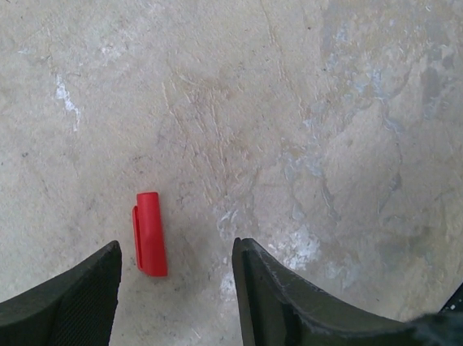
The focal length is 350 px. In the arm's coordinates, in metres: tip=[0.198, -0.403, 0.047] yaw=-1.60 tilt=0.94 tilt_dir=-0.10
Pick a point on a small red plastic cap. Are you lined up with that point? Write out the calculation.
Small red plastic cap: at (152, 263)
Spot straight below the gripper: (179, 240)
Gap right in the image ≈ -0.014 m
Gap up in the image ≈ -0.010 m
Image right, in the arm's axes = (cos(yaw), sin(yaw)) = (cos(-1.60), sin(-1.60)) = (-0.029, -1.000)
Image up, in the arm's axes = (-sin(yaw), cos(yaw)) = (1.000, -0.029)
Move = gap right · image right + gap up · image up = -0.014 · (-0.029, -1.000) + (-0.010) · (1.000, -0.029) = (-0.010, 0.014) m
Goal = tip + move = (0.198, -0.403) + (-0.010, 0.014) = (0.188, -0.389) m
Distance to move = √((-0.010)² + 0.014²) = 0.017 m
Lined up (within 0.02 m)? 0.017 < 0.02, so yes
